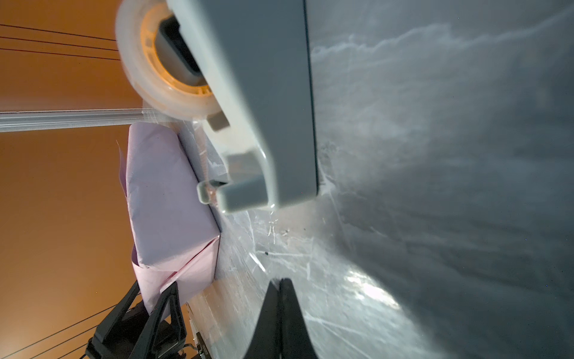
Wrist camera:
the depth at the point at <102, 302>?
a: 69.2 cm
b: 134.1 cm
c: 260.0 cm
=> a
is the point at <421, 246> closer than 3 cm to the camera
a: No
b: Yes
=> a
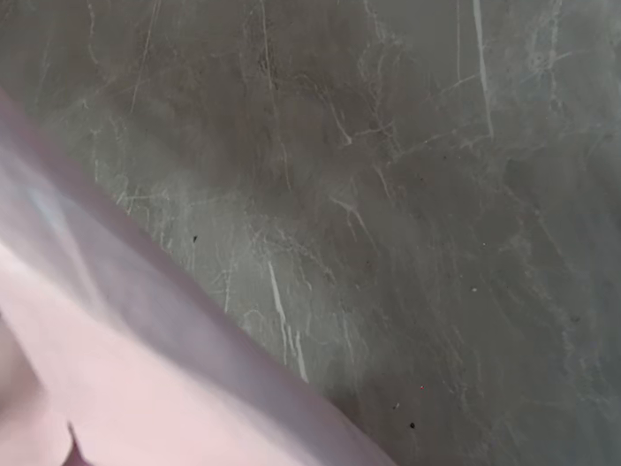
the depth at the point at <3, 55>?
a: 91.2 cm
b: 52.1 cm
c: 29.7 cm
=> b
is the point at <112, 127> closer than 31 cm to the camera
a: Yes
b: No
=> b
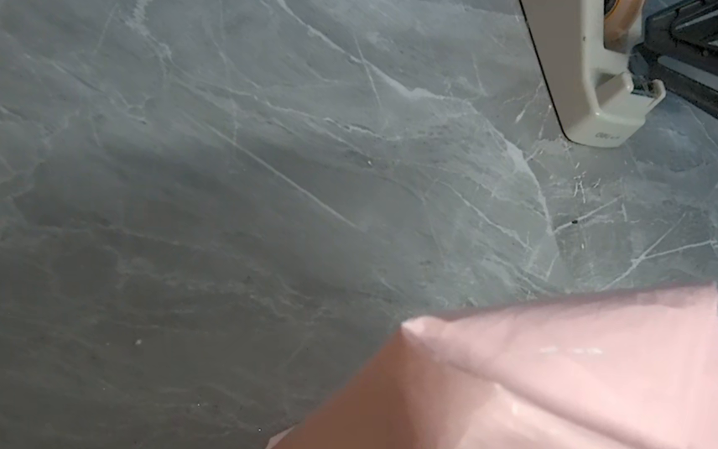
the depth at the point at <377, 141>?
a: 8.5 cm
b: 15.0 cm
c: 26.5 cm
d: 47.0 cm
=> c
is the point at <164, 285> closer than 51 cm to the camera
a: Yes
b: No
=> a
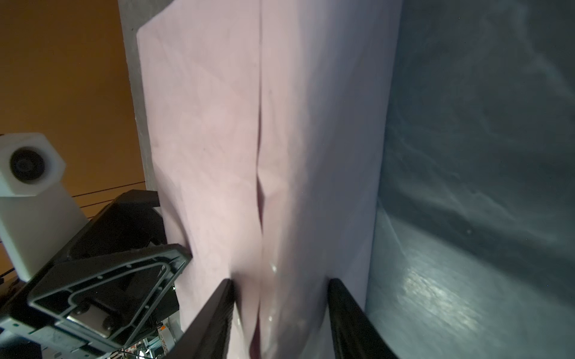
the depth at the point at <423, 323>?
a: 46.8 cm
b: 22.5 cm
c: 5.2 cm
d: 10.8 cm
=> d
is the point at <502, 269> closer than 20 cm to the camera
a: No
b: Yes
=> b
